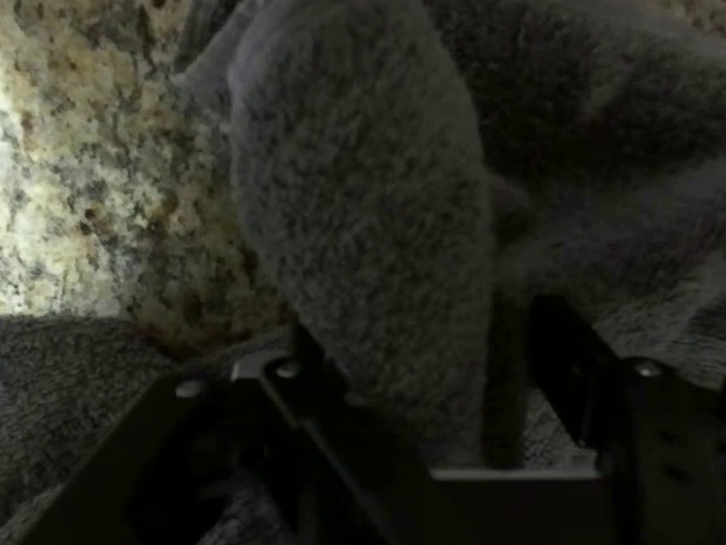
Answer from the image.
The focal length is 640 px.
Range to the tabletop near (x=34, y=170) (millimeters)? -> 226 mm
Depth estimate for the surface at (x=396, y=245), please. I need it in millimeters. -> 126 mm
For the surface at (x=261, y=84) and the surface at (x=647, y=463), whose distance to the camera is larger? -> the surface at (x=261, y=84)
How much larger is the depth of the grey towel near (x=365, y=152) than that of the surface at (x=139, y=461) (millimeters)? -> 30 mm
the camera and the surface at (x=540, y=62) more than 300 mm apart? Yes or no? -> no
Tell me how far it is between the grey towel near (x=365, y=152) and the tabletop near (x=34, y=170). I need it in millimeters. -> 158 mm
